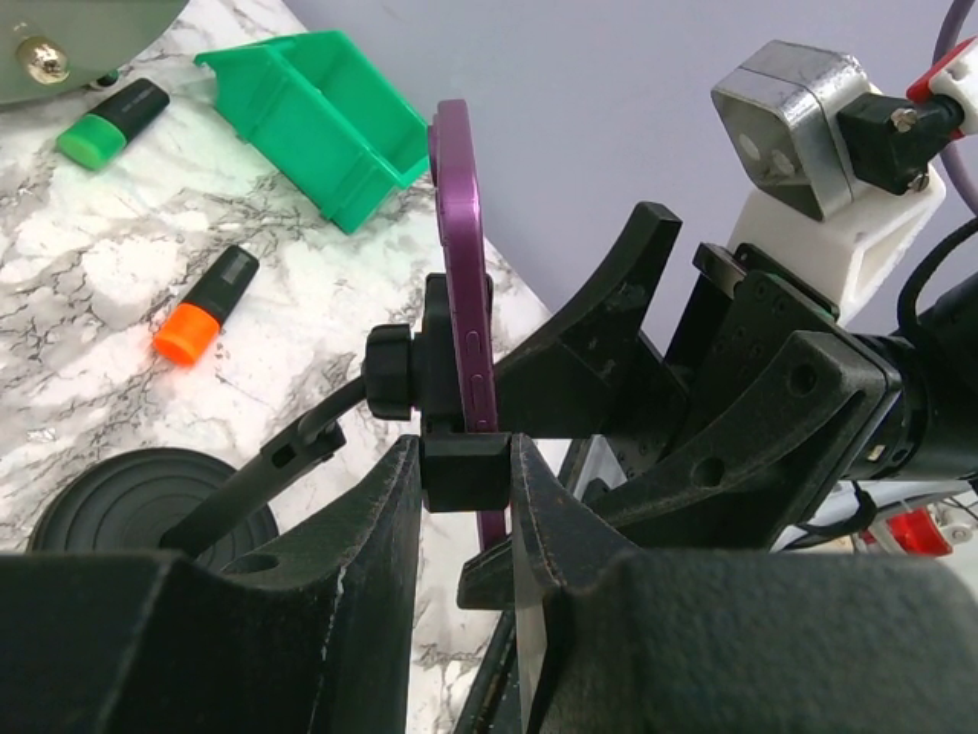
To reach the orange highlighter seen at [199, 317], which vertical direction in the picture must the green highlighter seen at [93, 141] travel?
down
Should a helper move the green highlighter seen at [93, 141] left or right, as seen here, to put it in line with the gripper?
right
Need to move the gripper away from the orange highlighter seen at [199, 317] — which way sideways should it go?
right
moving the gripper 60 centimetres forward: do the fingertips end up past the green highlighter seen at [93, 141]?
yes
